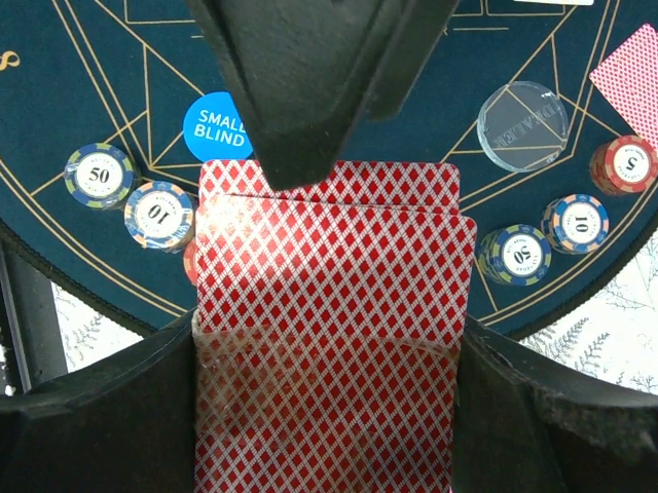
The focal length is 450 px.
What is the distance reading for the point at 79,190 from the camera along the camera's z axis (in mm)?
270

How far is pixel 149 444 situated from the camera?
0.066m

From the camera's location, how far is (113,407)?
6.2 centimetres

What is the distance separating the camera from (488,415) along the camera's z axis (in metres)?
0.067

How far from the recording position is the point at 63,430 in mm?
45

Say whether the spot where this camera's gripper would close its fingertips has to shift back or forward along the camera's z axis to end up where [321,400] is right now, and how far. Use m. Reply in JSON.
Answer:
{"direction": "back", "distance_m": 0.043}

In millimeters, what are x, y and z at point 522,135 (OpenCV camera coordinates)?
(137, -79, 313)

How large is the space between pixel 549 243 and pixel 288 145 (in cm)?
28.3

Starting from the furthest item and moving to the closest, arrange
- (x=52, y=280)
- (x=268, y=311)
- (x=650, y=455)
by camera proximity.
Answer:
1. (x=52, y=280)
2. (x=268, y=311)
3. (x=650, y=455)

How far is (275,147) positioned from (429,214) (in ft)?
0.137

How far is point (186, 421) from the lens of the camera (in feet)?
0.272

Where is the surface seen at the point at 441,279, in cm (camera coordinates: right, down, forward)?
(2.7, 0.8, 10.6)

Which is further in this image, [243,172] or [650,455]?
[243,172]

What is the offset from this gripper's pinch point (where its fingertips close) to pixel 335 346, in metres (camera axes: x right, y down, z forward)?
(0.003, 0.004, -0.043)

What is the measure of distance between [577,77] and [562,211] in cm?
10.4

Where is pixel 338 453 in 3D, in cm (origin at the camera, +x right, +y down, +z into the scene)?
(0.2, 5.0, 10.7)

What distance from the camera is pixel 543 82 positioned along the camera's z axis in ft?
1.050

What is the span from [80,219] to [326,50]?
0.267 m

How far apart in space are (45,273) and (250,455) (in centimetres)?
24.4

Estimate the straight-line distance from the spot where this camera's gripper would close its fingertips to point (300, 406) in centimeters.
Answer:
4.7

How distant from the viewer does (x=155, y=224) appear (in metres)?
0.261

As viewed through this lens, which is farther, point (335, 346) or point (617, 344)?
point (617, 344)

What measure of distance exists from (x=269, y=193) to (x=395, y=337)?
0.150ft

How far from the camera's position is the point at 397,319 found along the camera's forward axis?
10.6 centimetres

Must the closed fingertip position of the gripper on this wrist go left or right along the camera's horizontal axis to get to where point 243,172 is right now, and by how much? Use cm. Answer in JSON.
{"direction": "left", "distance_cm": 1.9}

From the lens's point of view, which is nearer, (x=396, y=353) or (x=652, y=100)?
(x=396, y=353)

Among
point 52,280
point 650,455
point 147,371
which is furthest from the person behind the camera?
point 52,280
